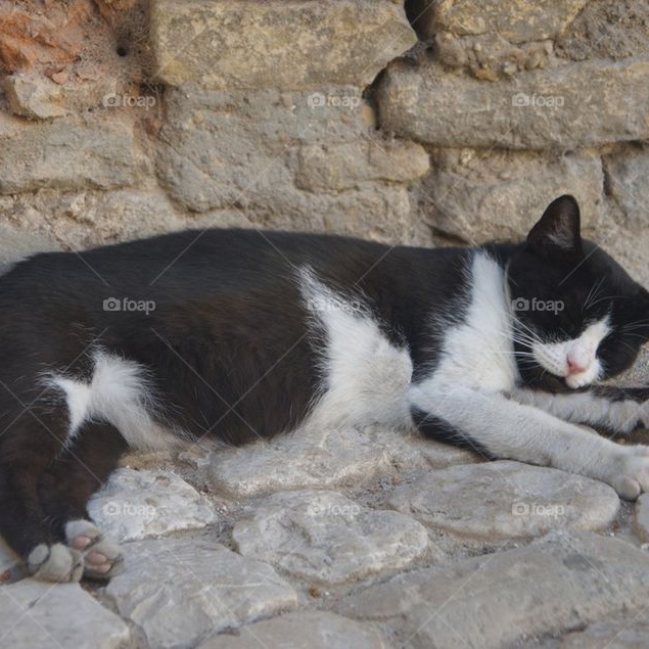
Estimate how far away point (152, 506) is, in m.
2.451
